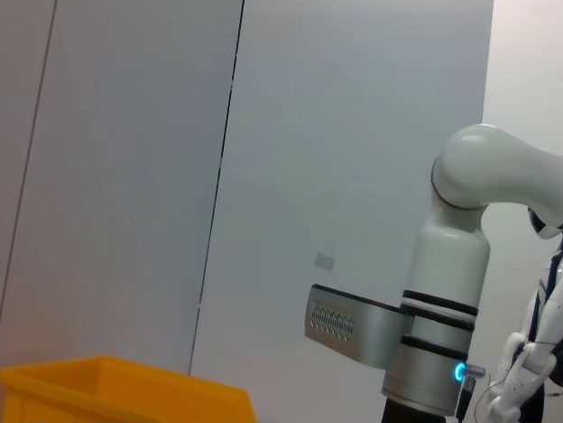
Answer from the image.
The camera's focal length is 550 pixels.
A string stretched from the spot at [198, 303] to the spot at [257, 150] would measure 274mm.
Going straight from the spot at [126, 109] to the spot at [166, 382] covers 333mm.
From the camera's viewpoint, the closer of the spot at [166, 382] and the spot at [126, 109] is the spot at [166, 382].
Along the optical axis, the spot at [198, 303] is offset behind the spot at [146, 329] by 144mm.
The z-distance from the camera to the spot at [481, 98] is 828mm.
